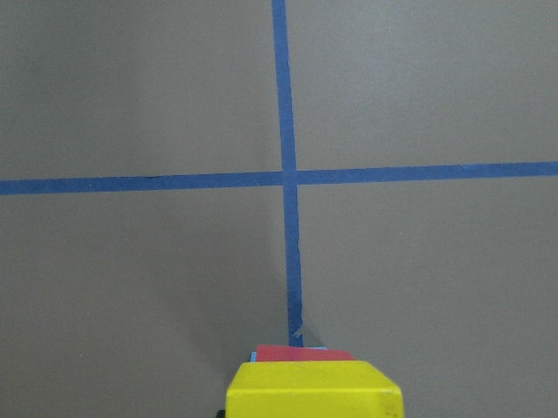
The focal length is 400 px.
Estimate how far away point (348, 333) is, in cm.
26.7
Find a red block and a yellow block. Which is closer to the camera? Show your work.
Red block: pixel (266, 353), depth ≈ 19.7 cm
Yellow block: pixel (266, 389), depth ≈ 12.4 cm
Depths: 12.4 < 19.7
Answer: yellow block
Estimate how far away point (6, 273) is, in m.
0.269
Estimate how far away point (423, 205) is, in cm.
27.7
